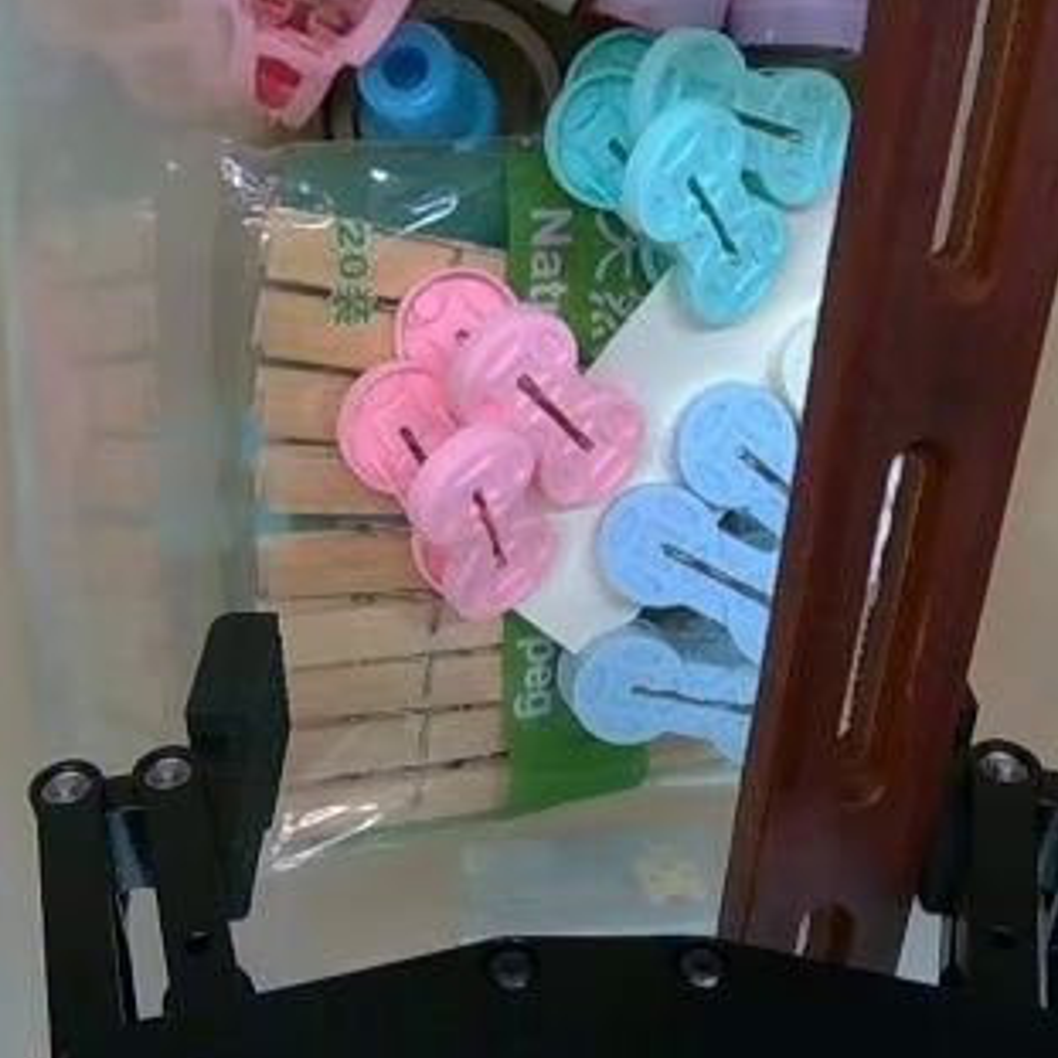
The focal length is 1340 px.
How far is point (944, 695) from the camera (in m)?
0.131
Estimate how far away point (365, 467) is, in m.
0.257
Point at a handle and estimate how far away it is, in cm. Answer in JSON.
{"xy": [913, 311], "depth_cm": 11.9}
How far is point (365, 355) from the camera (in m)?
0.259
